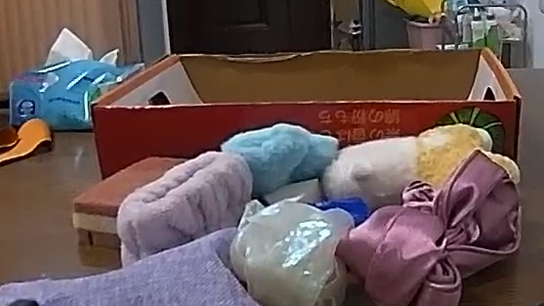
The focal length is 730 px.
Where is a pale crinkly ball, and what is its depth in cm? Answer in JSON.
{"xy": [289, 254], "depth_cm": 34.3}
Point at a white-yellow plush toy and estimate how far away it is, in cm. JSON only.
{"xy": [408, 159], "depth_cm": 47.1}
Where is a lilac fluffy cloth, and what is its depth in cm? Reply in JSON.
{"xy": [184, 210], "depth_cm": 40.2}
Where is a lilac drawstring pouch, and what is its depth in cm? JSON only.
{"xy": [144, 299], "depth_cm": 32.9}
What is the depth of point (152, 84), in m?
0.672
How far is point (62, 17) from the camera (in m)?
0.849
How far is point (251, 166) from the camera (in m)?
0.469
